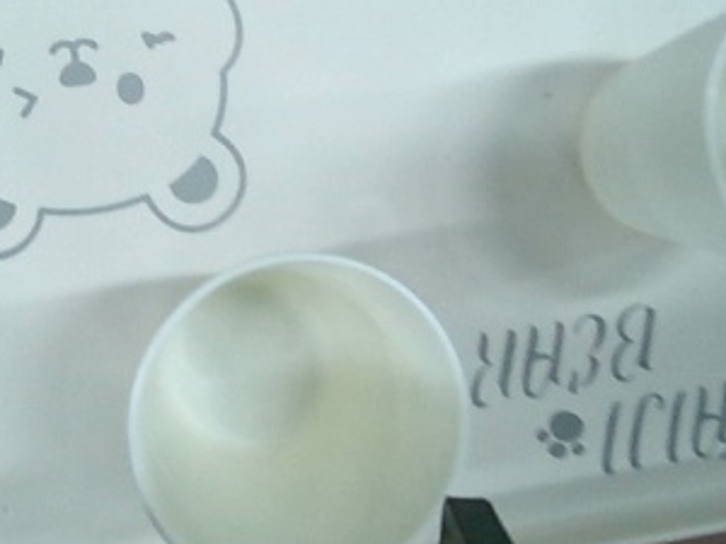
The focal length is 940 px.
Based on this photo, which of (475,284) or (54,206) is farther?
(475,284)

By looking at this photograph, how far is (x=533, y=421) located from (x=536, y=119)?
0.320ft

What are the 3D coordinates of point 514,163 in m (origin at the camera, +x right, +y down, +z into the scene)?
(0.048, -0.036, 0.311)

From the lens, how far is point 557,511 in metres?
0.32

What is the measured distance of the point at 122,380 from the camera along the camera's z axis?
0.28 metres

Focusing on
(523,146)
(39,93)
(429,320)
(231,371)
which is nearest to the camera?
(429,320)

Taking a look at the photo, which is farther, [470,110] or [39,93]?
[470,110]

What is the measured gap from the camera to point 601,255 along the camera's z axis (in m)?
0.32

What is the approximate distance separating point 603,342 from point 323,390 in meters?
0.09

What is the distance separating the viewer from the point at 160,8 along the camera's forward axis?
277 mm

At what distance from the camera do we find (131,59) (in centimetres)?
27.6

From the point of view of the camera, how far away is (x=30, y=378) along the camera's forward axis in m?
0.27

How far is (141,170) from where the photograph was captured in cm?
27.9

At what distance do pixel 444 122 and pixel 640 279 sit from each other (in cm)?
8.4

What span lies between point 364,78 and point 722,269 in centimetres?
13.6

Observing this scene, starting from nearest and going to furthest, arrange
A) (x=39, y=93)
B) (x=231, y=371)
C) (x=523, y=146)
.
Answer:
(x=39, y=93), (x=231, y=371), (x=523, y=146)

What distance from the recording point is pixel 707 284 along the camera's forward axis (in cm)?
33.0

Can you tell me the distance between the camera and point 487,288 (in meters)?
0.31

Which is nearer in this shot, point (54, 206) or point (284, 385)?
point (54, 206)

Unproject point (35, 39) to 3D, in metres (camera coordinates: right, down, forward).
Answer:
(-0.099, -0.070, 0.268)

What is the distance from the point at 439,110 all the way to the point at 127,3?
104 mm

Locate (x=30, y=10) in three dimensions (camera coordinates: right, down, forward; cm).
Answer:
(-10.0, -7.9, 26.7)

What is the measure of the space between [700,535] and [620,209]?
0.12 m
